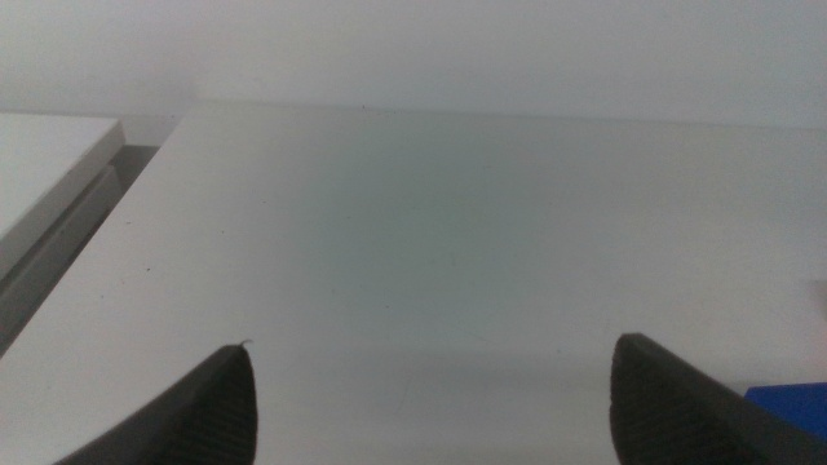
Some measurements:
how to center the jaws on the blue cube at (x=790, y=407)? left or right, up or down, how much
right 16.2 cm, down 9.7 cm
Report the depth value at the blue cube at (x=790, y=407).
26.0 cm
